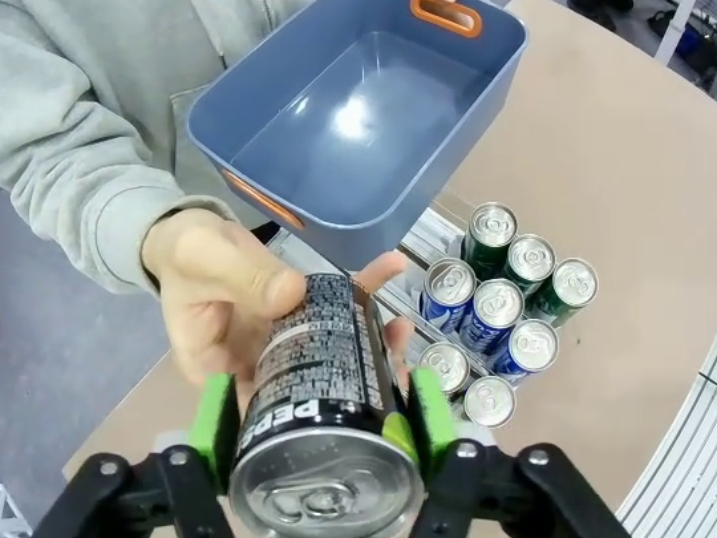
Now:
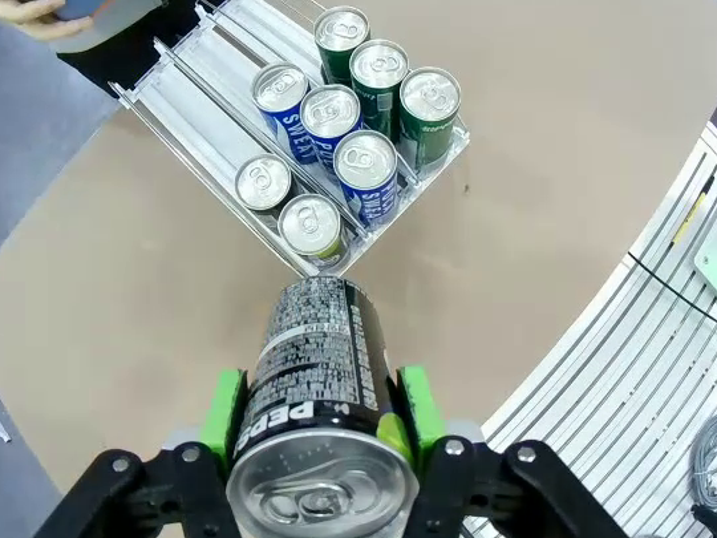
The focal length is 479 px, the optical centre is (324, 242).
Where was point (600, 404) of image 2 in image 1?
[676, 493]
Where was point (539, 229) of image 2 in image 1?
[635, 366]
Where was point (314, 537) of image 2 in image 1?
moved
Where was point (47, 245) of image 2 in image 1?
[173, 412]
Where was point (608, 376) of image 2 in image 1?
[680, 469]
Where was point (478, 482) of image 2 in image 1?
on the gripper
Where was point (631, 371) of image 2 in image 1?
[697, 461]
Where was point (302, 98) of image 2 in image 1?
[474, 293]
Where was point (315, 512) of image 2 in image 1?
moved
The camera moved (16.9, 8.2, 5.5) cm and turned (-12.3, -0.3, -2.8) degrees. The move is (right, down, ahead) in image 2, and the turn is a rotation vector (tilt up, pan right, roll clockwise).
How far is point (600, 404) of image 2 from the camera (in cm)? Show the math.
Match in image 1: (676, 493)
Lens distortion: too large to triangulate
Estimated depth ≈ 55.5 cm
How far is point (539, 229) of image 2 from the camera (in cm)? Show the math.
Match in image 1: (635, 366)
Lens distortion: too large to triangulate
Estimated depth ≈ 48.7 cm
